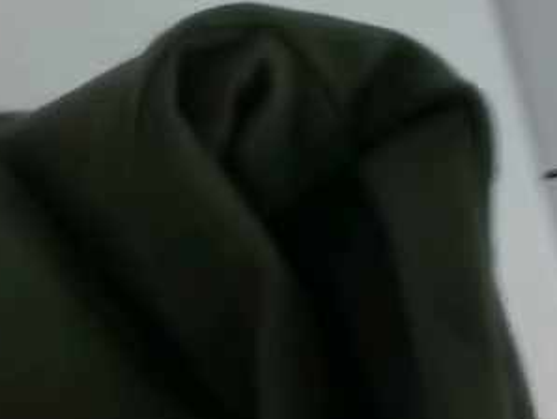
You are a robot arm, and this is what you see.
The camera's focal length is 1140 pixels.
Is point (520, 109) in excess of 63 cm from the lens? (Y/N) Y
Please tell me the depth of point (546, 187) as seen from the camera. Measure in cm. 84.6 cm
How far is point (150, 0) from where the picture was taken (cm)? 48.2 cm
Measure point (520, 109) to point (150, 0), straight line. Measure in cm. 43.8 cm
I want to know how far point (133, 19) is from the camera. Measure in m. 0.468 m
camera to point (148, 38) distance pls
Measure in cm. 47.4 cm
